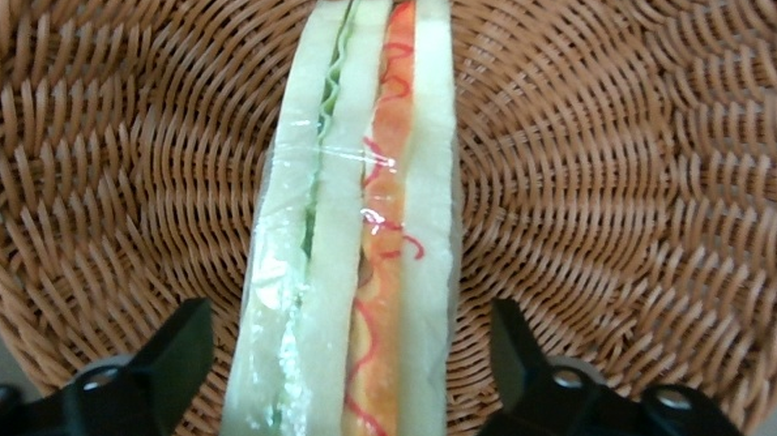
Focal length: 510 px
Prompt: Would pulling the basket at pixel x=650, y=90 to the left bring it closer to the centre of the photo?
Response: yes

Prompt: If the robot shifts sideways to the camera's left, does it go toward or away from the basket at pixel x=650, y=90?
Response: away from

